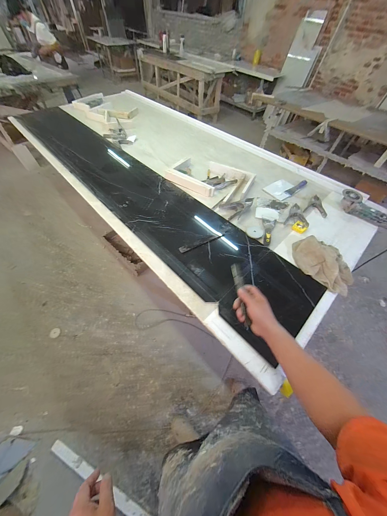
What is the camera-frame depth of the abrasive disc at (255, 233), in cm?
86.0
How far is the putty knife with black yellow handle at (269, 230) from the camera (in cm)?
86.8
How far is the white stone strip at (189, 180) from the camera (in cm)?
106.3
